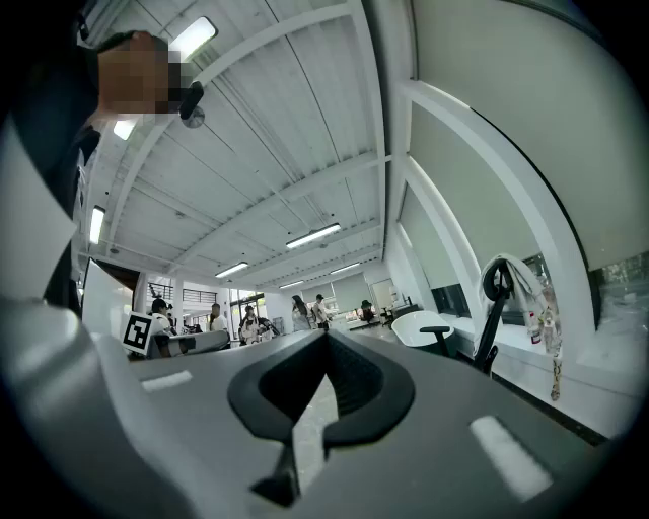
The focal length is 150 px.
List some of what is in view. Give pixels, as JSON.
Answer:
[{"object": "blind", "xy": [506, 81]}]

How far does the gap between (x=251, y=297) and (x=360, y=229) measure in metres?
3.419

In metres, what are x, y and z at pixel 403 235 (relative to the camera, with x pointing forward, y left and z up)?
(2.822, -1.453, 0.415)

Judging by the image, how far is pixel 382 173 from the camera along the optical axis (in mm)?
1919

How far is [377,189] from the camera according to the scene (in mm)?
2470

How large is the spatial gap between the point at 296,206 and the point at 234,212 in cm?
102.2

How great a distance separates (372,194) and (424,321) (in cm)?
220.1

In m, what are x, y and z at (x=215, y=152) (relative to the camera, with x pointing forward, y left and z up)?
(1.257, 1.238, 1.141)

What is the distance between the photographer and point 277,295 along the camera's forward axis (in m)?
4.172

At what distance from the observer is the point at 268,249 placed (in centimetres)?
346.4

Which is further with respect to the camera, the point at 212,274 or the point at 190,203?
the point at 212,274

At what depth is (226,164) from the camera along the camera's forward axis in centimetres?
144.8

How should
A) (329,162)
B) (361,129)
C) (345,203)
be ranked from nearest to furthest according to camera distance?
(361,129) < (329,162) < (345,203)

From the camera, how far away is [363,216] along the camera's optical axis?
318.9cm

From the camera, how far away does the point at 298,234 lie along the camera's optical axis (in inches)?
128.39

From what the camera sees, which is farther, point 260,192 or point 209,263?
point 209,263

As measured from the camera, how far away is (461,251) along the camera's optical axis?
105.8cm

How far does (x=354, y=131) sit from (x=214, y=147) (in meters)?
1.560
